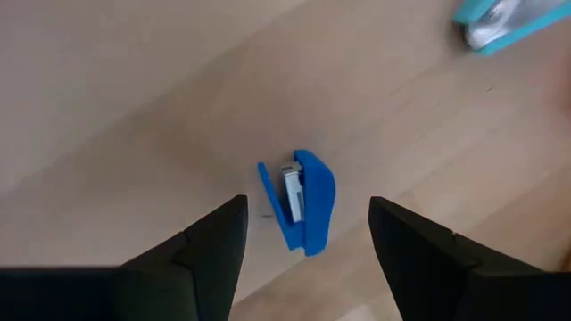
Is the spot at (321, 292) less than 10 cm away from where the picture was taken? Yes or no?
no

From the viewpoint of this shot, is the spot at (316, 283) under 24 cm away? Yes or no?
yes

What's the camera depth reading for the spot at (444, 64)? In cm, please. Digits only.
11.5

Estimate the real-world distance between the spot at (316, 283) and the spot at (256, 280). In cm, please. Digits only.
3.0

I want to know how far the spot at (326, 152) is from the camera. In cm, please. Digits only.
11.5

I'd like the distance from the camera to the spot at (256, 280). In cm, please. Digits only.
12.8

